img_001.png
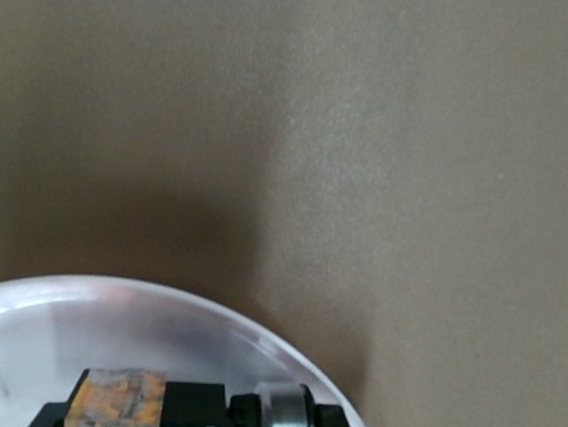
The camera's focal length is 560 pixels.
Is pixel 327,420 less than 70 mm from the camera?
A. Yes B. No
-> B.
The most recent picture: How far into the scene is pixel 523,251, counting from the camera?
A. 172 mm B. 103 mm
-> A.
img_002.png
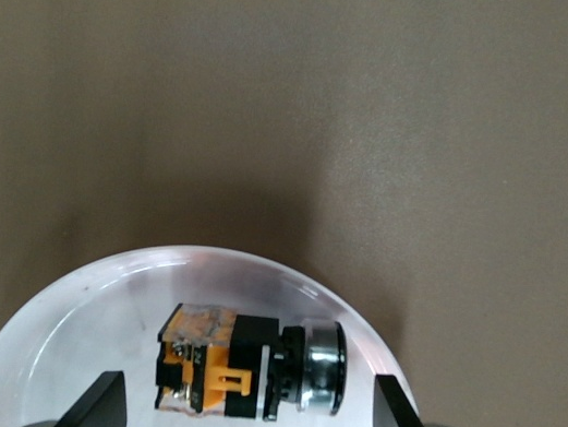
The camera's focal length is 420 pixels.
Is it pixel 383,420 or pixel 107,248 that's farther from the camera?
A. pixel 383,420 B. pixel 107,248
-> B.
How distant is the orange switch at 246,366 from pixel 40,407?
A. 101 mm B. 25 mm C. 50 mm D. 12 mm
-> A.
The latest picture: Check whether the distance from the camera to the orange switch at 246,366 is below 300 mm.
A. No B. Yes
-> B.
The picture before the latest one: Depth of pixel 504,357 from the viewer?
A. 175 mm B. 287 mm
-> A.
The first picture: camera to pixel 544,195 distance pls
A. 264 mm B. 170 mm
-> B.
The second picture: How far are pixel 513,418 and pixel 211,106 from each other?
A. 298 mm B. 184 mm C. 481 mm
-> B.
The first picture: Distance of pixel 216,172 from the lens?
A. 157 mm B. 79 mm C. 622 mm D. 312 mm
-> A.
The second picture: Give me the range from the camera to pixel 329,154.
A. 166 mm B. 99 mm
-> A.
